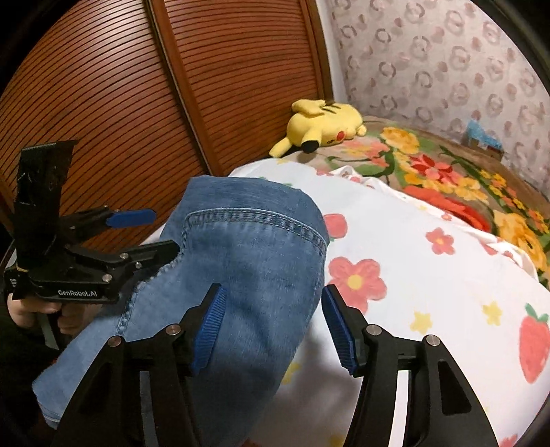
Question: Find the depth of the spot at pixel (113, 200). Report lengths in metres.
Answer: roughly 0.522 m

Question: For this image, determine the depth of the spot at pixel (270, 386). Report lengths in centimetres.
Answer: roughly 9.6 cm

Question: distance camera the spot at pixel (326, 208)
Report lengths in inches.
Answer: roughly 8.6 in

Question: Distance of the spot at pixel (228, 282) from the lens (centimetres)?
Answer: roughly 12.5 cm

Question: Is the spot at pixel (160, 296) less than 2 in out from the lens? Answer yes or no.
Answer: no

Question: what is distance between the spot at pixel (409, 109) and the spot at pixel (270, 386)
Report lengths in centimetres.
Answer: roughly 192.3 cm

